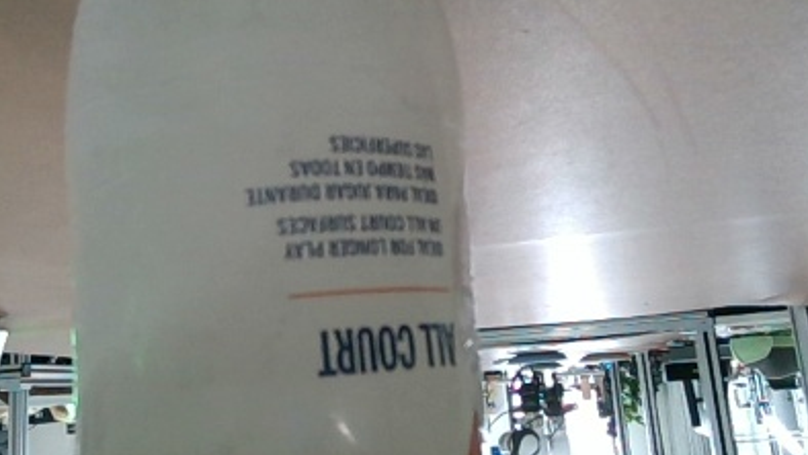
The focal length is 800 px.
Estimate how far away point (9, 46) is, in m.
0.217
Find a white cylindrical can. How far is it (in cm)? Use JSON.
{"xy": [277, 359], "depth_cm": 10.7}
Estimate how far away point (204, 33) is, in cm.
11.5
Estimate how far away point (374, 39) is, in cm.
12.0
